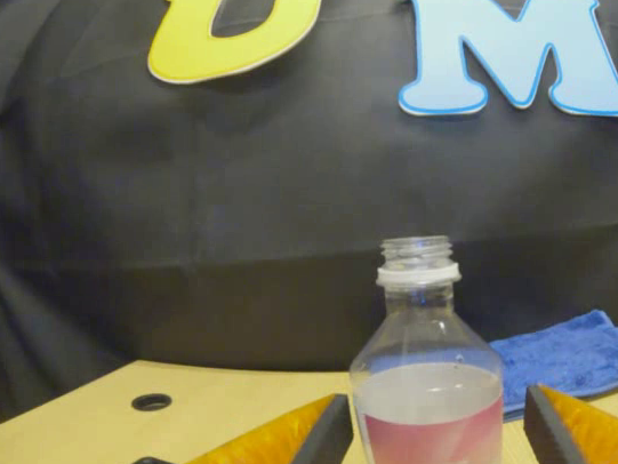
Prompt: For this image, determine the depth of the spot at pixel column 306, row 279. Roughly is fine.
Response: It's 47 centimetres away.

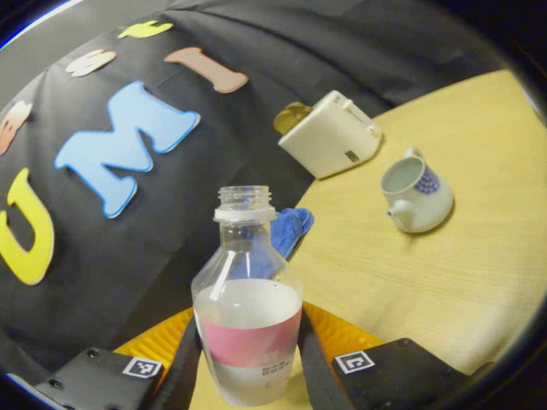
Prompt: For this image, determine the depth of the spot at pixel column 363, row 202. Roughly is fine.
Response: It's 36 centimetres away.

